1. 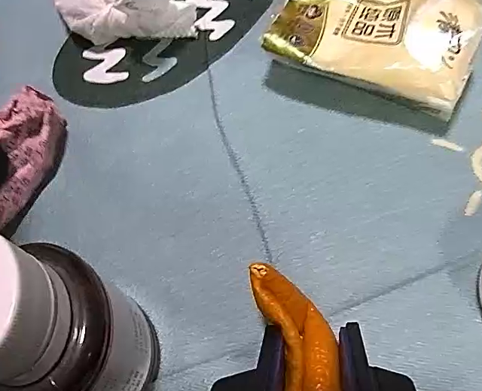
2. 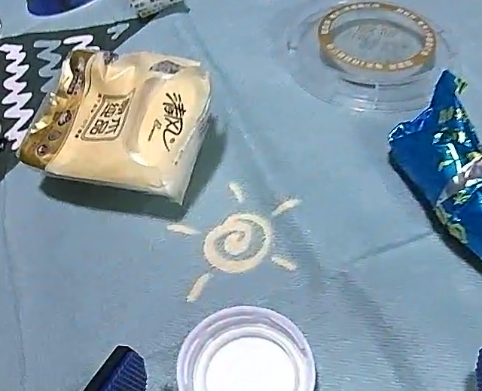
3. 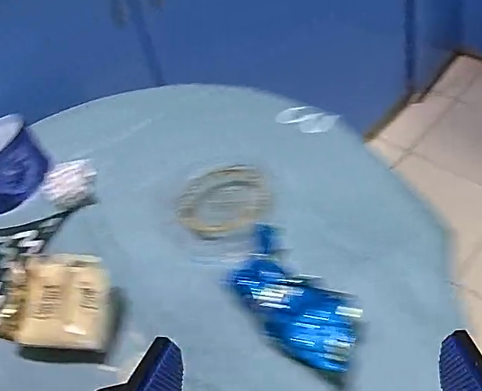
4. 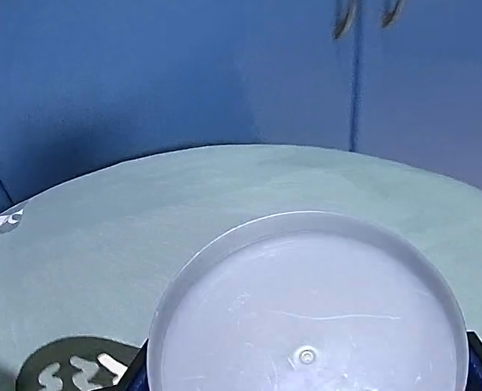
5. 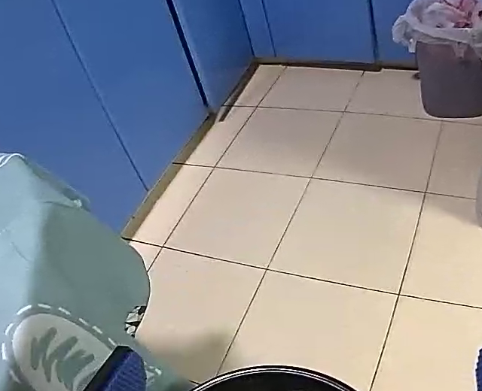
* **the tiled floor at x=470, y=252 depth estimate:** 89 cm.
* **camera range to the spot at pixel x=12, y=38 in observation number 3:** 50 cm.
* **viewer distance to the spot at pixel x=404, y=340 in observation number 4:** 9 cm.
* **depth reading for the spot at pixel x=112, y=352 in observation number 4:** 23 cm.
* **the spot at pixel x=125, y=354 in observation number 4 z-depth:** 23 cm.
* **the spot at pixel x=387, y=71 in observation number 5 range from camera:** 147 cm.
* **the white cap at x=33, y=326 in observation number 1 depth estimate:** 8 cm.
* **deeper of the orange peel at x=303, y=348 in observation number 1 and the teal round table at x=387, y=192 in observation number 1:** The teal round table.
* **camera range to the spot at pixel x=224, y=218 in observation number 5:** 117 cm.
